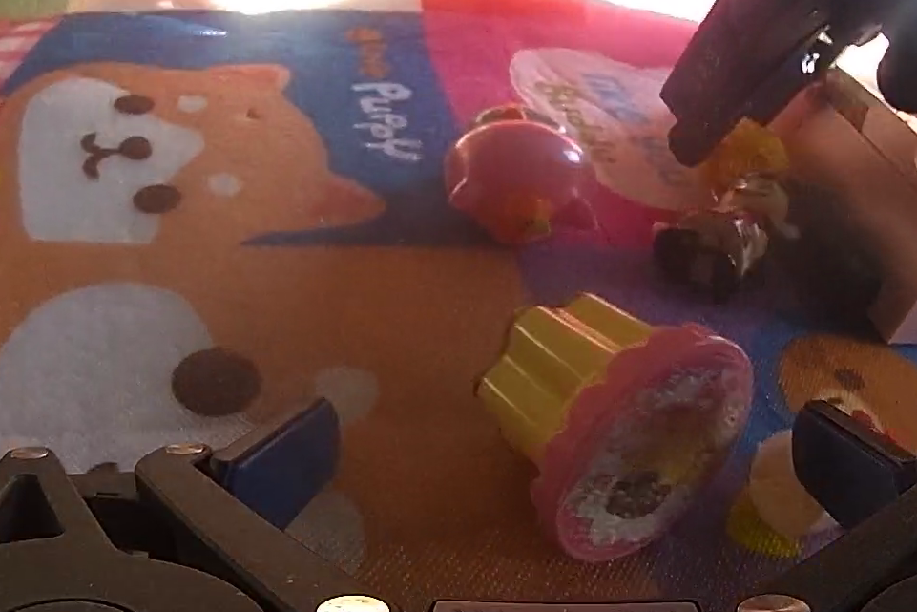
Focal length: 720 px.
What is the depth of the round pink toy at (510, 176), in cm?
23.5
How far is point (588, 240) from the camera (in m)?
0.25
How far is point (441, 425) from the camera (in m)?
0.17
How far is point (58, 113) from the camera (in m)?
0.22
